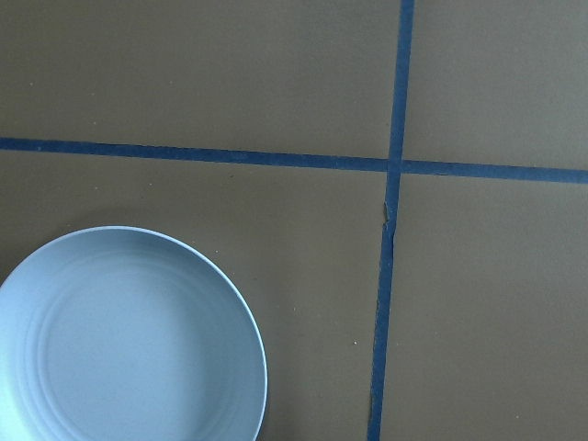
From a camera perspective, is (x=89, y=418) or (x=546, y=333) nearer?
(x=546, y=333)

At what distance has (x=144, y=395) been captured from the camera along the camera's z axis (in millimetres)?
344

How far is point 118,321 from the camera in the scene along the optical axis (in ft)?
1.123

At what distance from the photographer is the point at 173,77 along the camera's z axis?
1.102 ft

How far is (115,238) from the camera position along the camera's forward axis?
32.3cm

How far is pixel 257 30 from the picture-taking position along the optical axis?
33.0 cm

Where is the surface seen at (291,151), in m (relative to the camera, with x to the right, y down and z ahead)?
(-0.003, -0.053, 0.332)

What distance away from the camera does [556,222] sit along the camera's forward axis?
0.321 m

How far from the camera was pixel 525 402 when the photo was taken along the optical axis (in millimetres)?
328

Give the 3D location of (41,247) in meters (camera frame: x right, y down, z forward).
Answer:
(-0.191, 0.021, 0.319)

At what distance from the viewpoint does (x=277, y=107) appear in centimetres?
33.1

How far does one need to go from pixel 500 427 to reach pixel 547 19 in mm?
313

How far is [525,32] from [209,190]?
0.268 metres

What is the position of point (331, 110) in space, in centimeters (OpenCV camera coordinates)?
(2.8, -8.4, 32.9)

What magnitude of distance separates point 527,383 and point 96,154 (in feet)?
1.262

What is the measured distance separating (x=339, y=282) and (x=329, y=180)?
0.264 ft

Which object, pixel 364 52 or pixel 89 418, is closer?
pixel 364 52

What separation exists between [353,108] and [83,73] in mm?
218

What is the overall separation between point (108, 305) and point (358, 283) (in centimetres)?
20.1

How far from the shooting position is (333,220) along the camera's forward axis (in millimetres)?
332
